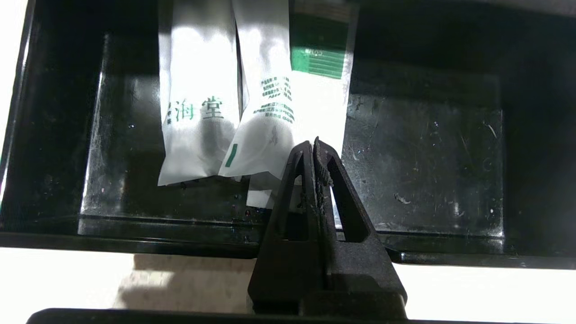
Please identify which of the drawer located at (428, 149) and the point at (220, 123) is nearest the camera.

the point at (220, 123)

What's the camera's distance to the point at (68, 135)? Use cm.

13.9 centimetres

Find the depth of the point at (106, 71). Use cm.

15.9 centimetres

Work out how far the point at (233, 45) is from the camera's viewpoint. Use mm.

153 millimetres

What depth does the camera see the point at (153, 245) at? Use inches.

4.5 inches

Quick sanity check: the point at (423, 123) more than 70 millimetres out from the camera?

yes

